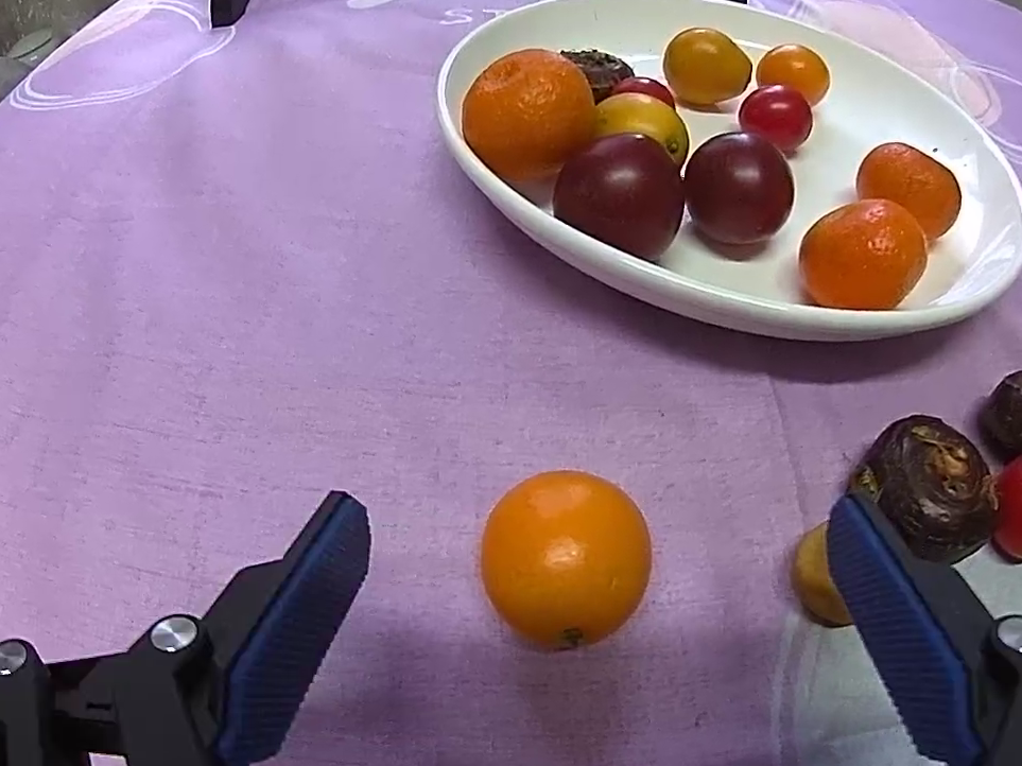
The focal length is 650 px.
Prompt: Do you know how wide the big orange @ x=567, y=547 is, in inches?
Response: 1.4

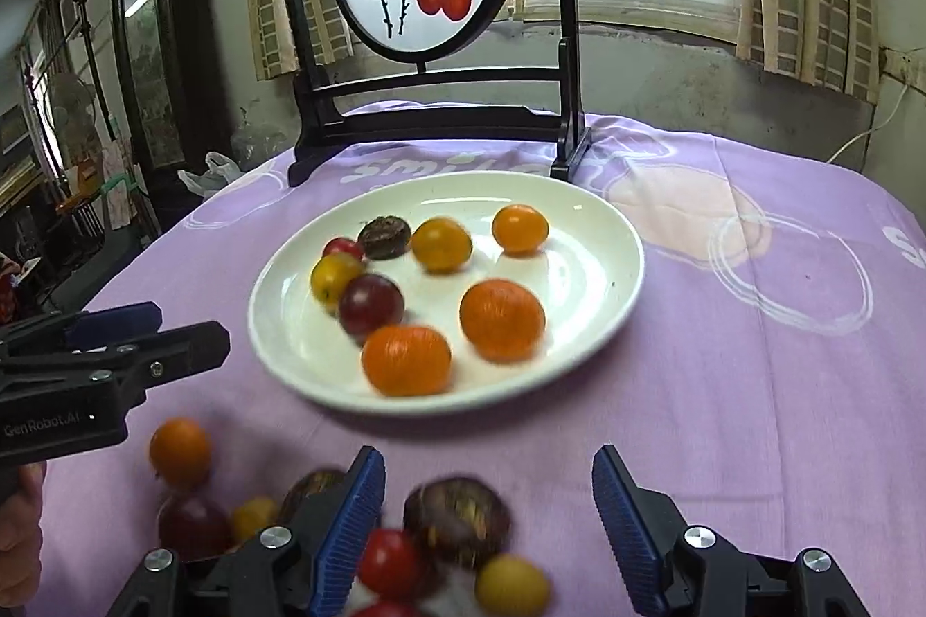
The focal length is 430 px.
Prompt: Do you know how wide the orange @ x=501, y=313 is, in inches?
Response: 1.7

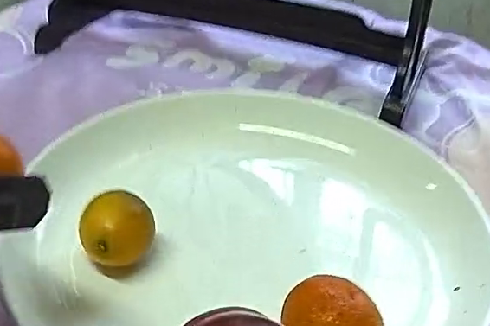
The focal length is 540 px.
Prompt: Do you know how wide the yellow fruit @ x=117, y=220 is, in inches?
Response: 1.4

